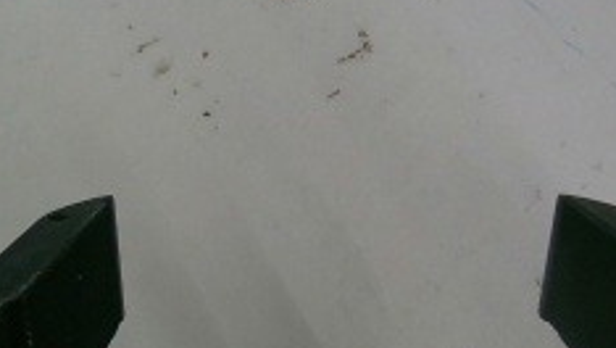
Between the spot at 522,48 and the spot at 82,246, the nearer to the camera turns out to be the spot at 82,246.
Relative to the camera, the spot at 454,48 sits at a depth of 19.3 centimetres.
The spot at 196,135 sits 18.0 centimetres from the camera.
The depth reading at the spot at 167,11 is 19.4 centimetres.
